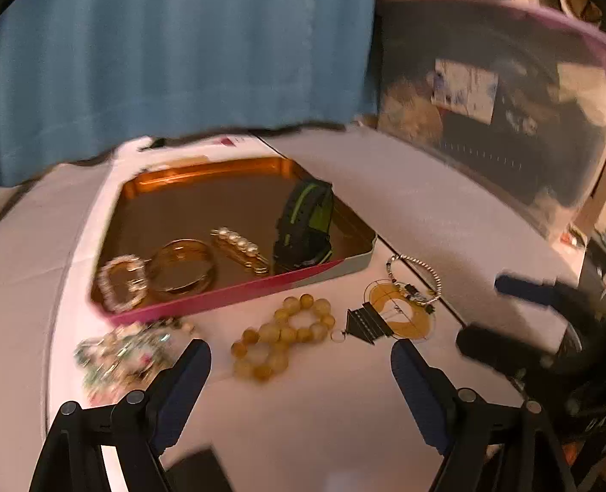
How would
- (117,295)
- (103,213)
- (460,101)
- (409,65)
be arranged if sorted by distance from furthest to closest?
(409,65)
(460,101)
(103,213)
(117,295)

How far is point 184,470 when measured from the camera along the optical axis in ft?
0.284

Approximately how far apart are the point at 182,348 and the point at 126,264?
108 millimetres

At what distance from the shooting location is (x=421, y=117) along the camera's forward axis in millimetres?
537

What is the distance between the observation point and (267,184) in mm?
348

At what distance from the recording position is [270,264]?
21.9cm

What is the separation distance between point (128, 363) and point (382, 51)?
2.691 feet

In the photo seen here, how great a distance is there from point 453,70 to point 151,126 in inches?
25.44

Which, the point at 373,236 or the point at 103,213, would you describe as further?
the point at 103,213

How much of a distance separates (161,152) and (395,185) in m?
0.444

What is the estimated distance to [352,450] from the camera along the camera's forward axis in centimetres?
10.6

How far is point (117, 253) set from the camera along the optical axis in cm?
21.2

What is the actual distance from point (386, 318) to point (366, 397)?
0.214ft

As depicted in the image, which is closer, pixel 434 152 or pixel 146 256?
pixel 146 256

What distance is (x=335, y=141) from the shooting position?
0.553 meters

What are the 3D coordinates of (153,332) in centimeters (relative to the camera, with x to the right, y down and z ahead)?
(-10.0, 5.6, 14.8)

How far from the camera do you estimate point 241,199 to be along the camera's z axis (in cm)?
30.9

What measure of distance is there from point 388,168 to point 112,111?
22.47 inches

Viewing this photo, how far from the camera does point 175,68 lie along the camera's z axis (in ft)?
1.207

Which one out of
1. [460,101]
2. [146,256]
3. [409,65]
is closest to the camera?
[146,256]

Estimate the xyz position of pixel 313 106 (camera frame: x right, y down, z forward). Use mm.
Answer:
(26, -337, 567)

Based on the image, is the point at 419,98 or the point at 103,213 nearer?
the point at 103,213

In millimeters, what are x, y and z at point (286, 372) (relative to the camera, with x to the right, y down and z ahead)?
(-10, 75, 143)
